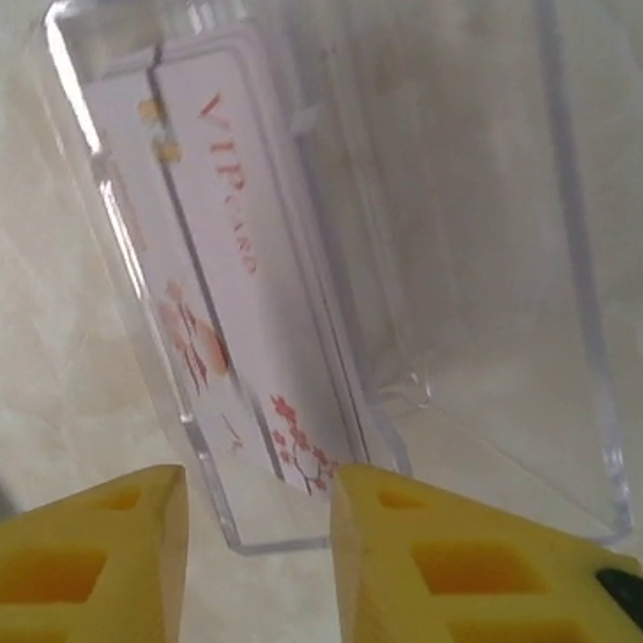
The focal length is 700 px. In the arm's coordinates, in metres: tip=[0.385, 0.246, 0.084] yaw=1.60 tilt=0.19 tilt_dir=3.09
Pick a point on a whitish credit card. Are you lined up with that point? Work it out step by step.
Whitish credit card: pixel (230, 248)
Spot straight below the gripper: (256, 386)
Offset right in the image ~ -0.004 m
Offset up in the image ~ 0.026 m
Image right, in the arm's axes = (cos(yaw), sin(yaw)) = (cos(1.60), sin(1.60)) = (-0.029, 1.000)
Image up, in the arm's axes = (-sin(yaw), cos(yaw)) = (-1.000, -0.029)
Move = offset right * image right + offset up * image up = -0.004 * (-0.029, 1.000) + 0.026 * (-1.000, -0.029) = (-0.026, -0.005) m
New position = tip + move = (0.385, 0.246) + (-0.026, -0.005) = (0.359, 0.241) m
Length of the move = sqrt((-0.026)**2 + (-0.005)**2) = 0.026 m
Lined up (within 0.02 m)? 0.026 >= 0.02, so no
